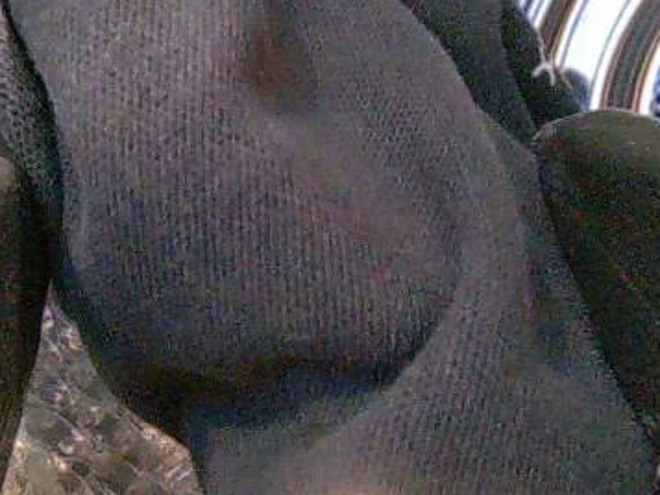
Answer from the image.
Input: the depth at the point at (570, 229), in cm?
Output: I'd say 9.9 centimeters.
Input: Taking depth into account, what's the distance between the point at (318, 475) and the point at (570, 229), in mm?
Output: Somewhere around 46 millimeters.
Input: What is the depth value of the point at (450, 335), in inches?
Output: It's 3.0 inches away.
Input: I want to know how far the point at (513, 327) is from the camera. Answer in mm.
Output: The point at (513, 327) sits about 80 millimeters away.
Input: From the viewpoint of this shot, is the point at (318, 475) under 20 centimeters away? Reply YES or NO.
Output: YES
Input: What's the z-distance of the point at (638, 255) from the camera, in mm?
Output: 86 millimeters or so.
